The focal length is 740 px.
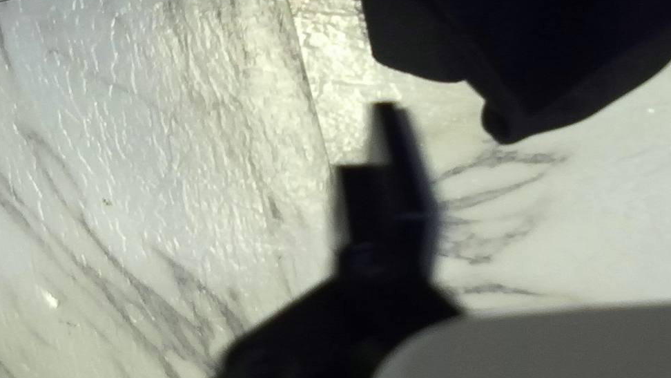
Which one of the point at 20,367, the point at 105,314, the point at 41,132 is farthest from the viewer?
the point at 20,367

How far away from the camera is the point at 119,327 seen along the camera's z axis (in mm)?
374

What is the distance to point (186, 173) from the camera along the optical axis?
31.2cm

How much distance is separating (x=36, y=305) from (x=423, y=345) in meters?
0.35

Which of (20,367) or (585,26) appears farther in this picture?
(20,367)

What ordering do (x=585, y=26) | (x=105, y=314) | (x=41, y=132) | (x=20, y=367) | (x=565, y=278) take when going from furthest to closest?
(x=20, y=367) → (x=105, y=314) → (x=41, y=132) → (x=565, y=278) → (x=585, y=26)

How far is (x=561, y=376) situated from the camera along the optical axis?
7.4 cm

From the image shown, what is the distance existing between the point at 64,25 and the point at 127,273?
4.86 inches

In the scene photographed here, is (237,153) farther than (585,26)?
Yes

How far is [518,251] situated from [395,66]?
87 millimetres

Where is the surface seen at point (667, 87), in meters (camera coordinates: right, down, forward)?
(0.105, -0.033, 0.248)

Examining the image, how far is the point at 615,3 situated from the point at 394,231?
147 mm

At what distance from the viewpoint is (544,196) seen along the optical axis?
279mm

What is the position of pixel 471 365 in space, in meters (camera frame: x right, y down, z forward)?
(0.013, 0.017, 0.074)

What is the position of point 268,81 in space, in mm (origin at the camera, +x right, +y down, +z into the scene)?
(-25, -41, 281)

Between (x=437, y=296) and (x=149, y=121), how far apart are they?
22.5 centimetres

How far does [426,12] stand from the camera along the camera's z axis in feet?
0.80

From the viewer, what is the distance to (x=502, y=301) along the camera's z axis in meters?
0.31

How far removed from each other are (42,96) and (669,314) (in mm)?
285

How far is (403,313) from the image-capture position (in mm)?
98

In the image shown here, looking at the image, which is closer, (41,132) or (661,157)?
(661,157)

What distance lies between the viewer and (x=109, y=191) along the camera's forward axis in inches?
12.94

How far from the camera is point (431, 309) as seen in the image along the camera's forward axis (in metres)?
0.10
